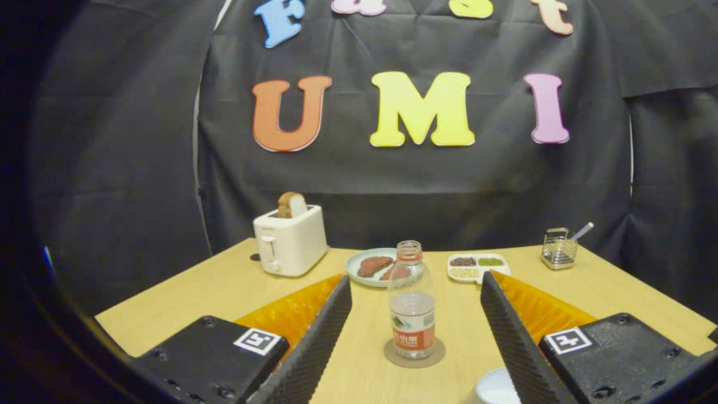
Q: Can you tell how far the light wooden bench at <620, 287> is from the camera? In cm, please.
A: Depth: 36.2 cm.
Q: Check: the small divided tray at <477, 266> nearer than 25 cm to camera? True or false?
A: False
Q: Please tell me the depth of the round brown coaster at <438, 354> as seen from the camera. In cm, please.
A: I'd estimate 33.3 cm.
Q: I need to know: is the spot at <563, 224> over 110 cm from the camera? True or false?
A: False
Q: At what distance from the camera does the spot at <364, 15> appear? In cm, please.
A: About 79.4 cm.
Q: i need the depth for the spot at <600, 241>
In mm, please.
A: It's 731 mm away.
